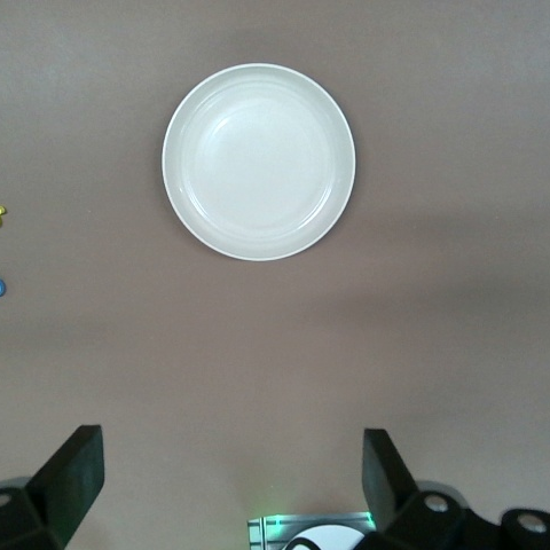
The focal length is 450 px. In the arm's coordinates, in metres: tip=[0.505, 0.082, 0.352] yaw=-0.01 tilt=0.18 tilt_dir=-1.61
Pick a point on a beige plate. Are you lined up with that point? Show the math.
Beige plate: pixel (258, 159)
Going straight down, the gripper lands at: (254, 239)
Error right in the image ≈ 0.005 m
Error up in the image ≈ 0.085 m
Image right, in the arm's axes = (cos(yaw), sin(yaw)) = (cos(-0.01), sin(-0.01)) = (1.000, -0.010)
Image up, in the arm's axes = (-sin(yaw), cos(yaw)) = (0.010, 1.000)
Move = error right × image right + error up × image up = 0.005 × (1.000, -0.010) + 0.085 × (0.010, 1.000) = (0.006, 0.085) m
Goal = tip + move = (0.505, 0.082) + (0.006, 0.085) = (0.511, 0.167) m
Length of the move = √(0.006² + 0.085²) = 0.085 m
Lined up (within 0.02 m)? 0.085 ≥ 0.02, so no
